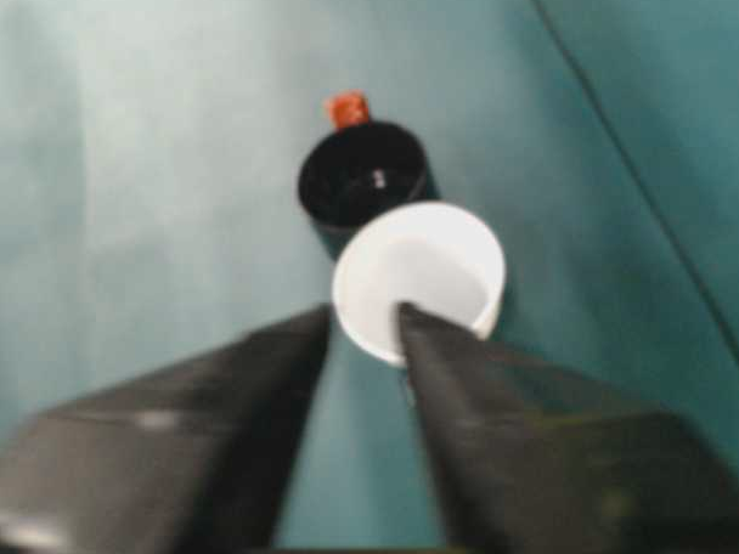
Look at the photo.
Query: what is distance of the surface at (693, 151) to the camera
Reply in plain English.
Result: The surface at (693, 151) has a depth from the camera of 0.42 meters.
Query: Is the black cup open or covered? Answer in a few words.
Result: Open at the top
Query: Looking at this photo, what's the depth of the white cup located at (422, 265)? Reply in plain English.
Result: The photo places the white cup located at (422, 265) at a depth of 0.39 meters.
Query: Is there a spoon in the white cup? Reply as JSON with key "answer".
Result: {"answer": "no"}
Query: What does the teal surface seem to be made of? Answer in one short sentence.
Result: It seems to be covered in fabric.
